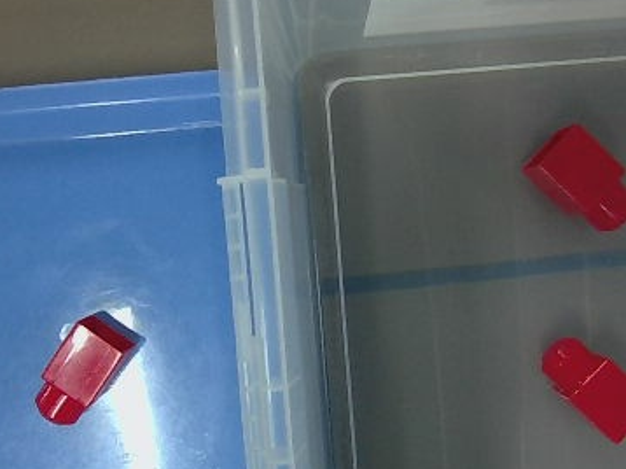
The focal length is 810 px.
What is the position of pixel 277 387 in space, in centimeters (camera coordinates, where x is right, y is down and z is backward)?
(-1.3, 5.7, -29.7)

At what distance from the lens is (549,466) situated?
46.5 centimetres

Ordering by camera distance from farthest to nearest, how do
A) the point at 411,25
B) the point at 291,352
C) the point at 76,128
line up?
the point at 76,128
the point at 411,25
the point at 291,352

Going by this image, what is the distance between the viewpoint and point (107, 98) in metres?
0.436

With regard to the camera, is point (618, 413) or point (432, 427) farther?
point (432, 427)

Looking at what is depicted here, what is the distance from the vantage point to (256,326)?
0.977 ft

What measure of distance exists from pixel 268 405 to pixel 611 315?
252mm

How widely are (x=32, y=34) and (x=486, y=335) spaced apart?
12.11 inches

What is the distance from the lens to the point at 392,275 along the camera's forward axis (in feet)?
1.519

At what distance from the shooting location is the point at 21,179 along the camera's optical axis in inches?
18.09

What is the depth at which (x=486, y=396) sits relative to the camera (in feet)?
1.523

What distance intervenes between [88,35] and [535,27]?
245mm

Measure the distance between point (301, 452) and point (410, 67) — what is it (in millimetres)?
240

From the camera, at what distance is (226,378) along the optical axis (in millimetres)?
462

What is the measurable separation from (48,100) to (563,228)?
0.960ft

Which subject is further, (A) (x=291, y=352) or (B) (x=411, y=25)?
(B) (x=411, y=25)

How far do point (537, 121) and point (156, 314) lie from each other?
0.241m

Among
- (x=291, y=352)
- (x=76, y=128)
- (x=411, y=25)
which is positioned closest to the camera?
(x=291, y=352)

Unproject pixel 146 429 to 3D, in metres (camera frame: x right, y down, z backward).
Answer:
(-0.097, 0.113, -0.462)

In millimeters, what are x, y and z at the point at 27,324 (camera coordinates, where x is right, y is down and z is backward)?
(-164, 52, -460)

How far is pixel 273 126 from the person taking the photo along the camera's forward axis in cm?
30.6

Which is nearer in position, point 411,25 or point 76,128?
point 411,25

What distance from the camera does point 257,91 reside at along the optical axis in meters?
0.296
